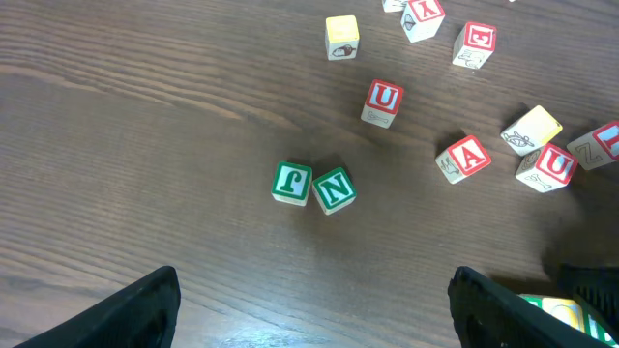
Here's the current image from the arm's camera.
* **the yellow block at (342,32) distance from fingertips (cm):** 27.9
* **approach-axis distance from the gripper tips to the green cube at (334,188) (cm):** 16.5
* **the green cube at (334,188) horizontal side vs hand:** right
